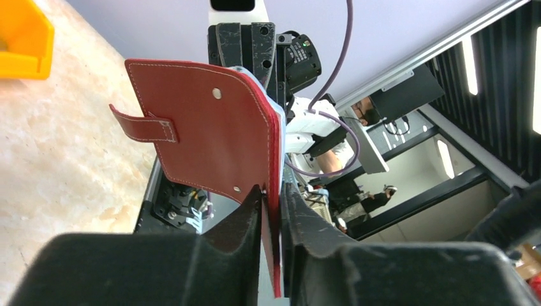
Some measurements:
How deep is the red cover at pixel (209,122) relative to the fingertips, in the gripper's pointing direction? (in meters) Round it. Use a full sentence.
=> Along where the gripper points, the separation between its tips and the red cover at pixel (209,122) is 0.04 m.
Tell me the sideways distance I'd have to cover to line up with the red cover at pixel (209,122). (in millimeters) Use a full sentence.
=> The left/right gap between the gripper fingers and the red cover at pixel (209,122) measures 41 mm left.
